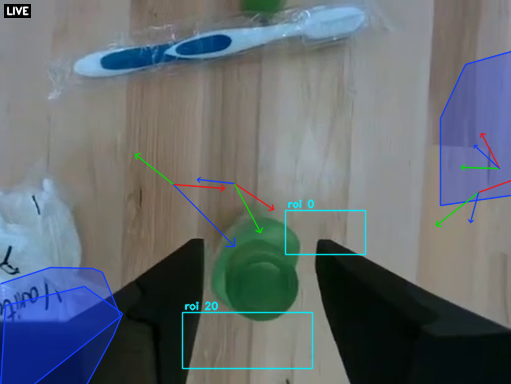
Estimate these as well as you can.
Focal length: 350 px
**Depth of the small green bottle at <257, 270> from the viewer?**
In this image, the depth of the small green bottle at <257, 270> is roughly 4.2 in.

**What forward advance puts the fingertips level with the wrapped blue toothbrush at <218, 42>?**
Only counting the approach direction, the wrapped blue toothbrush at <218, 42> is forward of the fingertip plane by 4.3 in.

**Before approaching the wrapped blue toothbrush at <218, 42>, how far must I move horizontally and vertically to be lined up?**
The gripper is lined up with the wrapped blue toothbrush at <218, 42> once it moves 0.6 in to the left and 2.6 in up.

